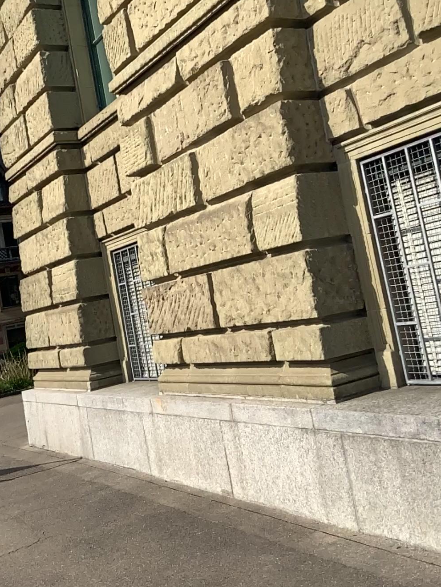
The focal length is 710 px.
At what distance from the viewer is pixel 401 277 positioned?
4828 mm

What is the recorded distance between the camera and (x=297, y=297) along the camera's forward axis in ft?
15.7

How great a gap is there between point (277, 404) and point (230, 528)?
86 cm

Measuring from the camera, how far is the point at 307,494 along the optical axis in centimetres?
468

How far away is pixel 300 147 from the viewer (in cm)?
480

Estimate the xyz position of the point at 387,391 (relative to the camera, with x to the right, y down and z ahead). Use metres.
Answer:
(1.08, 0.63, 4.76)

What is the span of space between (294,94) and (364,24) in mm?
652

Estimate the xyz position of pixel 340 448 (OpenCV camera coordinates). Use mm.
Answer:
(729, 934, 4460)

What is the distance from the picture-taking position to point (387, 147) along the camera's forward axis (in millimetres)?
4514

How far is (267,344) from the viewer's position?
5008 millimetres

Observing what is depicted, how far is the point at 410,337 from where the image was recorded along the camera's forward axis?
4.83m

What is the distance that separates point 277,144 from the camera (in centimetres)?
487

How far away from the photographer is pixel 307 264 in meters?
4.78

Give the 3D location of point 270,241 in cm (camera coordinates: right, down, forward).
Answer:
(34, -36, 486)
